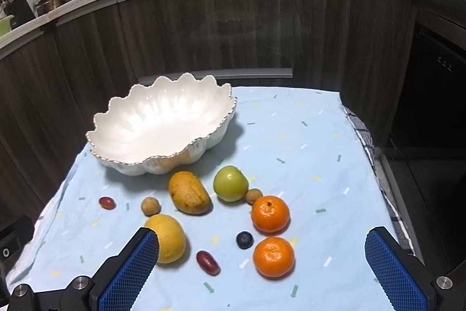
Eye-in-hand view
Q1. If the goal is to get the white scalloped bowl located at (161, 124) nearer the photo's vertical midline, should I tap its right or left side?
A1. left

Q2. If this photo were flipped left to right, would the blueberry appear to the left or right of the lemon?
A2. left

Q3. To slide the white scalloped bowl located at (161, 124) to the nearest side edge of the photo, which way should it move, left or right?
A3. left

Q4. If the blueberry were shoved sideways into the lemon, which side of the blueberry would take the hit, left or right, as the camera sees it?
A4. left

